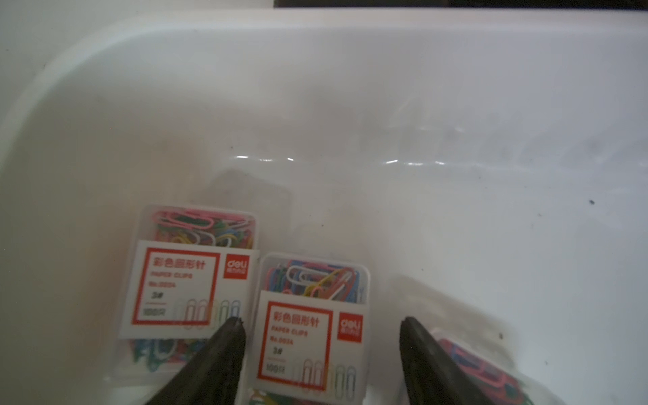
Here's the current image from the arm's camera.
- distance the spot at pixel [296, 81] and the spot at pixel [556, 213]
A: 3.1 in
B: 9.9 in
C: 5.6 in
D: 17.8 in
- C
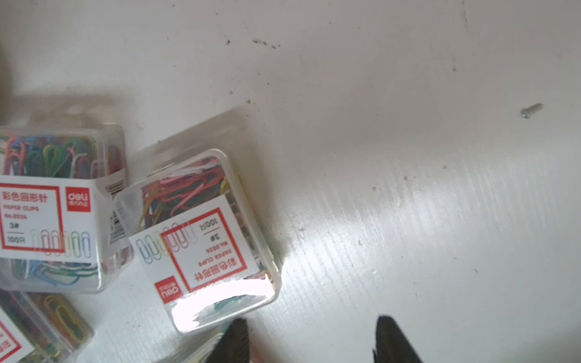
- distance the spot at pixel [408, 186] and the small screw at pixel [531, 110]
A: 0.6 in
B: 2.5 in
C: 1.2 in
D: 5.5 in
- B
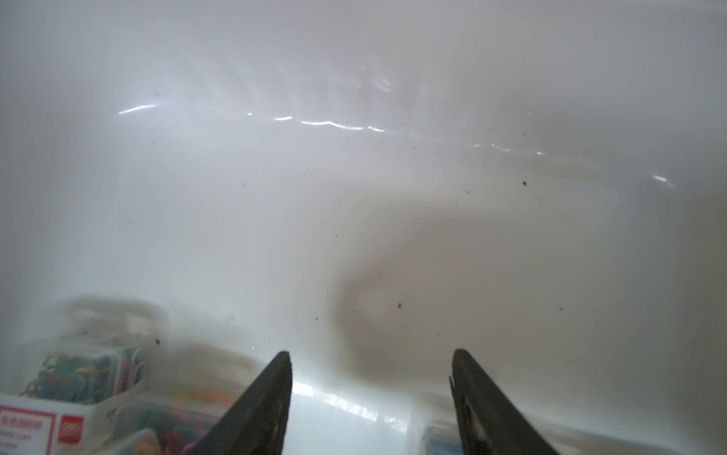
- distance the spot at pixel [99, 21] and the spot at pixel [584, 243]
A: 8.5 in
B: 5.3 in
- A
